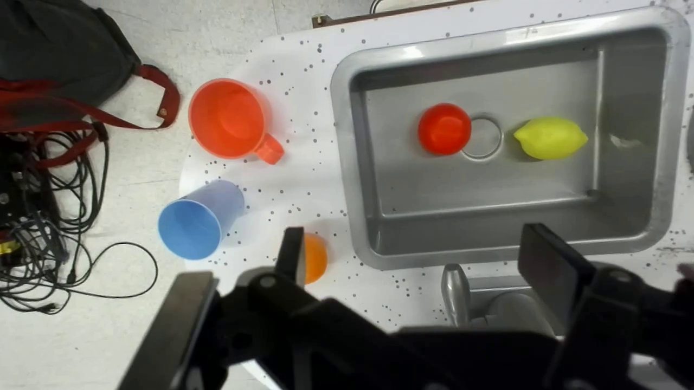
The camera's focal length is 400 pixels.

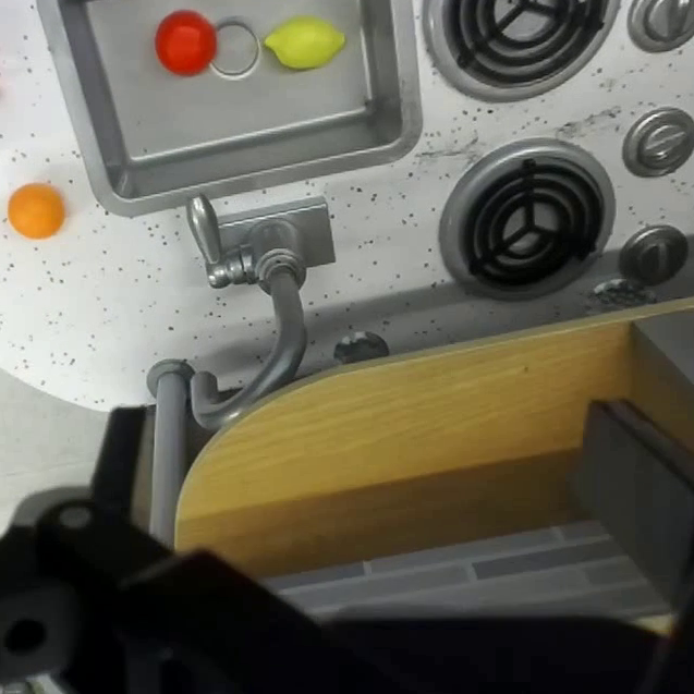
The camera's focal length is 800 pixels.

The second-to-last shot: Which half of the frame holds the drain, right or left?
Right
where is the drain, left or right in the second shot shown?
Left
